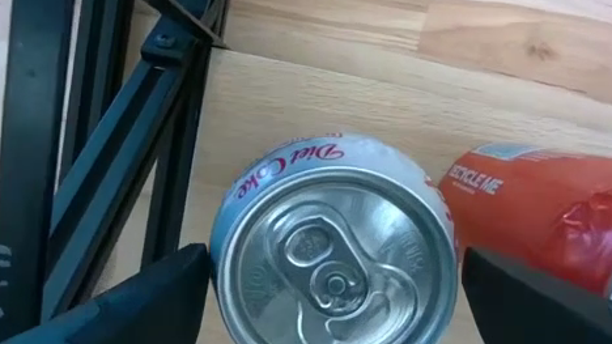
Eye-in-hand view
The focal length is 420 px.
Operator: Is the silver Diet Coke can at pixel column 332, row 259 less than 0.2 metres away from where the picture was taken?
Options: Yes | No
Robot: Yes
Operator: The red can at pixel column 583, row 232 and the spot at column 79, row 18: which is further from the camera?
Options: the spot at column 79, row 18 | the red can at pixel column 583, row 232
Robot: the spot at column 79, row 18
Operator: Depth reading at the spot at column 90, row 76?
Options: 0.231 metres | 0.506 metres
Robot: 0.231 metres
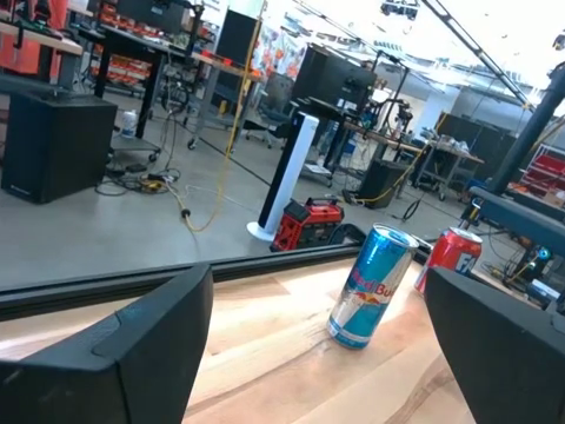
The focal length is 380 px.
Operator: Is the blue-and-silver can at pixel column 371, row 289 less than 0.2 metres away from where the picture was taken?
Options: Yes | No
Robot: No
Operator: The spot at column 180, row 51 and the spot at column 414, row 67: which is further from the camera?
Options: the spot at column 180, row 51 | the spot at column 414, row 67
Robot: the spot at column 414, row 67
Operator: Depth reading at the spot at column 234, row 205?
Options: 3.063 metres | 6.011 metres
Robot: 3.063 metres
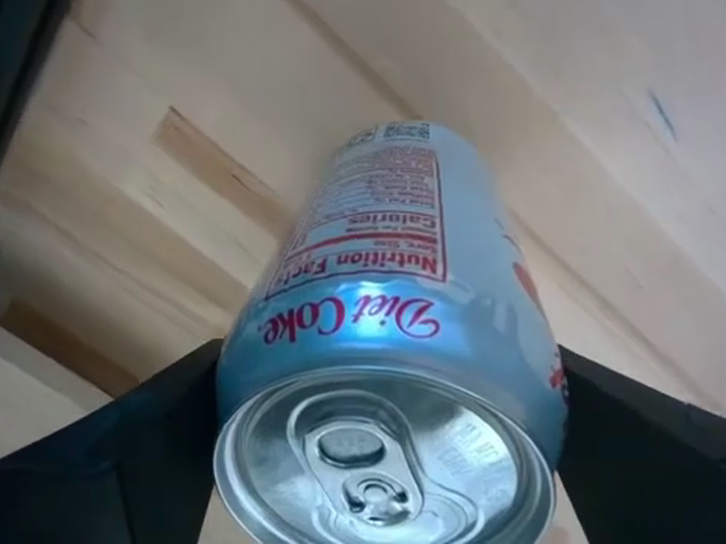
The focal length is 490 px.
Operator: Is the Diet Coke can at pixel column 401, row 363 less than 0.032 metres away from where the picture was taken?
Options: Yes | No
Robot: No
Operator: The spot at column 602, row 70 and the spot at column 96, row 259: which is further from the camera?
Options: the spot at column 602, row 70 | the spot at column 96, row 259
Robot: the spot at column 96, row 259
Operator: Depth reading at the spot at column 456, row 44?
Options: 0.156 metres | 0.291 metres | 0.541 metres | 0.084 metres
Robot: 0.156 metres
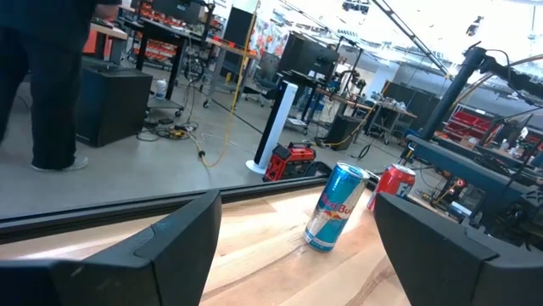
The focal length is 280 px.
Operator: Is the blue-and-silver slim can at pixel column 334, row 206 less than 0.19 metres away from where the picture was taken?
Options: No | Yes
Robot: No
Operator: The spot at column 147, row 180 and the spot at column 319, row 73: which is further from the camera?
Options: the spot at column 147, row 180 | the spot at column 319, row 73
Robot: the spot at column 319, row 73
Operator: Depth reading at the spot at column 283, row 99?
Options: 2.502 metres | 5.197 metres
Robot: 2.502 metres
